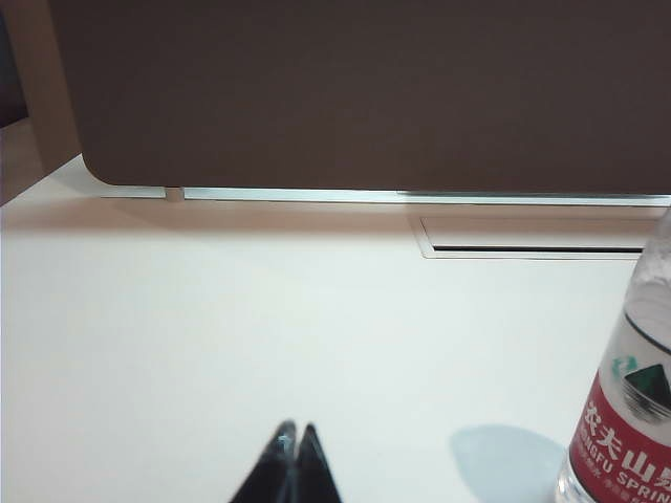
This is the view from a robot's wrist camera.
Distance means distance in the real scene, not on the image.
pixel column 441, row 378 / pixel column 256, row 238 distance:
277 mm
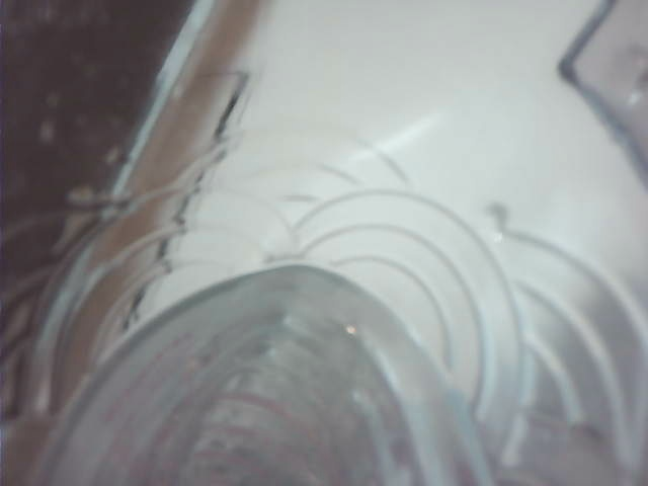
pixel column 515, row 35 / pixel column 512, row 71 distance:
21 mm
